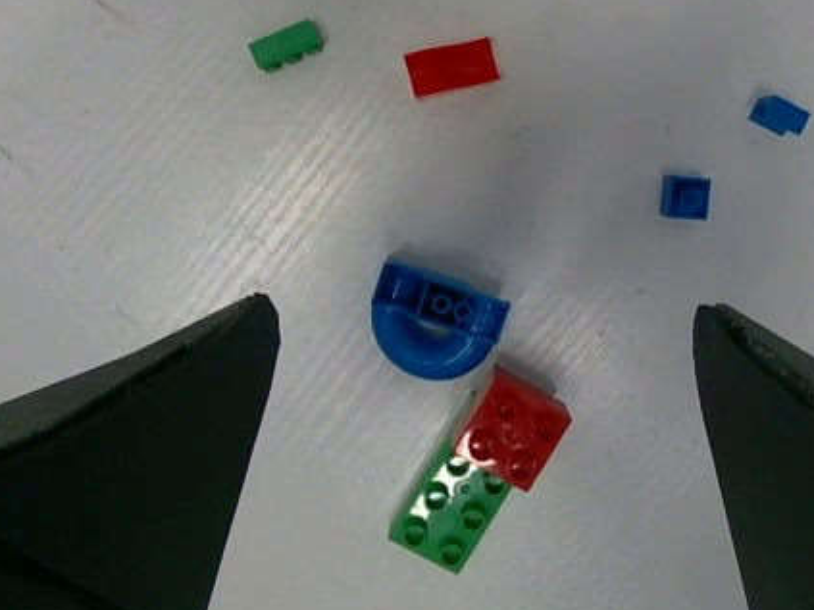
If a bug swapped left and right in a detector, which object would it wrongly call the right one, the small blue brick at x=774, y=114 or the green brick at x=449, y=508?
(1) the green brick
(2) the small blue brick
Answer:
(1)
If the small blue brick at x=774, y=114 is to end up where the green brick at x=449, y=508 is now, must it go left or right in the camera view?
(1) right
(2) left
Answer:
(2)
